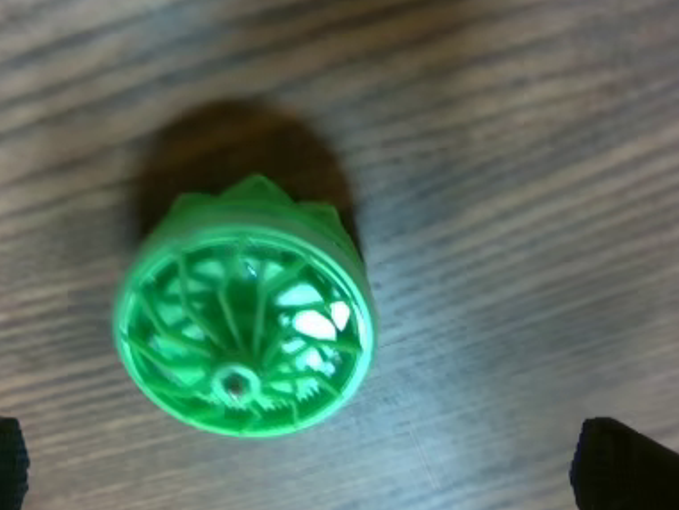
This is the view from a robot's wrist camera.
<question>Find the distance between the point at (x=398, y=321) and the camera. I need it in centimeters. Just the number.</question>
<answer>14.0</answer>
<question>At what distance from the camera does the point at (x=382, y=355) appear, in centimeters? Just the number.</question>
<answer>14.5</answer>
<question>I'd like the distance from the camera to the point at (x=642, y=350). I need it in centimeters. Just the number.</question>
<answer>14.9</answer>
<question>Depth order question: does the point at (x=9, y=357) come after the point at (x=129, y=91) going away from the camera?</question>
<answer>Yes.</answer>
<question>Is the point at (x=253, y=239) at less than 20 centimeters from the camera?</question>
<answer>Yes.</answer>
